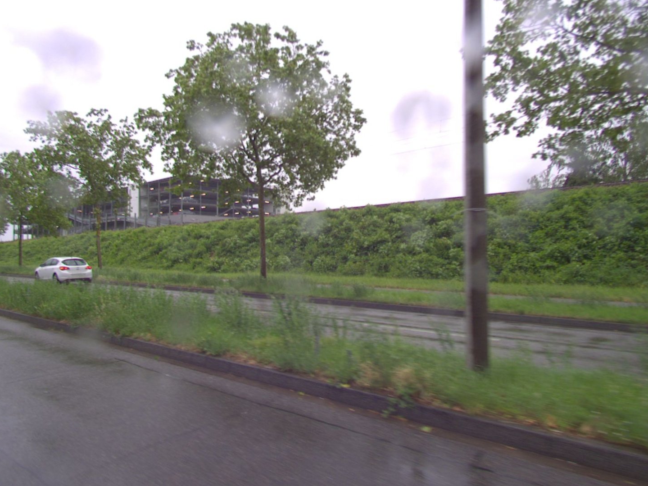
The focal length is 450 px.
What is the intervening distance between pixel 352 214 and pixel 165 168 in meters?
21.7

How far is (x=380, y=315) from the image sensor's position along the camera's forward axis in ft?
44.5

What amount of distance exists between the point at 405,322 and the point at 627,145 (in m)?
8.31

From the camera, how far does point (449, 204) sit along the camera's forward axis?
109 feet

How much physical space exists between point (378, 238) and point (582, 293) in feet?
52.2

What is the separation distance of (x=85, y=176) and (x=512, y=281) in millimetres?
25846

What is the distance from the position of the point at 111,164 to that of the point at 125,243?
32.7 meters

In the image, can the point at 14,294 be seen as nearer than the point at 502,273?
Yes

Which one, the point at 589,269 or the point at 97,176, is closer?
the point at 589,269

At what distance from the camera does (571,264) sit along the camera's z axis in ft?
76.4

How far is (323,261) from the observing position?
3359 centimetres

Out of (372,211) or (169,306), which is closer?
(169,306)

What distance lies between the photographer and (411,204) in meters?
35.3

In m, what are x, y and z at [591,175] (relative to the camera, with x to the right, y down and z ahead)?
(28.52, -7.03, 49.84)

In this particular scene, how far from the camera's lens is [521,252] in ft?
82.7

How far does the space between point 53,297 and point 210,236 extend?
37082 millimetres

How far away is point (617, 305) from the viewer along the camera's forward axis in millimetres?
12412

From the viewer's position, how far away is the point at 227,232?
47.1m

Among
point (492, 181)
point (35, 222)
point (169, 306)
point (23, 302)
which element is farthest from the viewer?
point (35, 222)

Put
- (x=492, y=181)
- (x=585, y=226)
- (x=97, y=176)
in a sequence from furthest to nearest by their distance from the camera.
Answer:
(x=97, y=176) > (x=585, y=226) > (x=492, y=181)

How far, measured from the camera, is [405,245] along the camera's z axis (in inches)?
1152

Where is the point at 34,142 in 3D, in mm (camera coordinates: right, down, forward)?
(-17976, -6104, 26947)

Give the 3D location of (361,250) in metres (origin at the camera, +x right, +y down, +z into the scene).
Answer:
(2.63, 0.49, 32.20)
